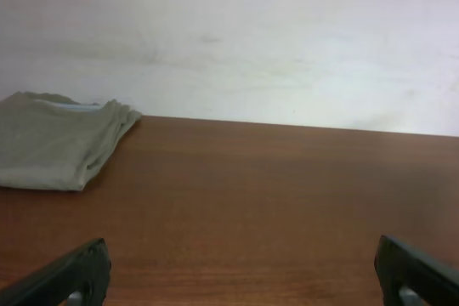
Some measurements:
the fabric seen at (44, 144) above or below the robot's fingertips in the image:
Above.
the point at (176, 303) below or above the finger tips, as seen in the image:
Below.
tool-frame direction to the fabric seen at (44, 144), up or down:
Down.
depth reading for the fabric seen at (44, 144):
15.7 in.
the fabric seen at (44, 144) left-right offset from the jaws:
Left: 11.5 in.
